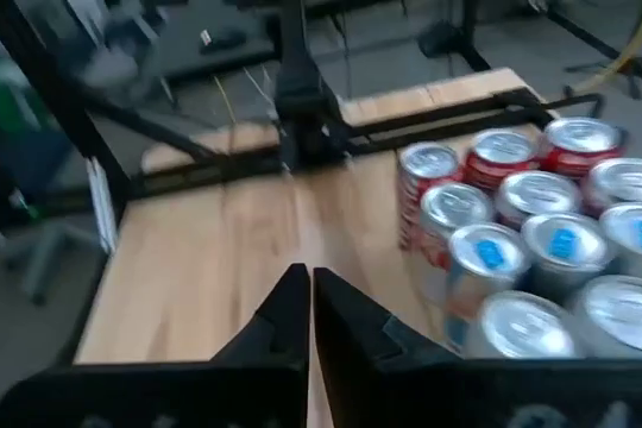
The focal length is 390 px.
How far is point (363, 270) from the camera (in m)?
0.512
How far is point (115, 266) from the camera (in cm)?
62.1
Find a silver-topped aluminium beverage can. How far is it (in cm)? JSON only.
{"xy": [572, 251], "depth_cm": 27.2}
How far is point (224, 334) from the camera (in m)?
0.492
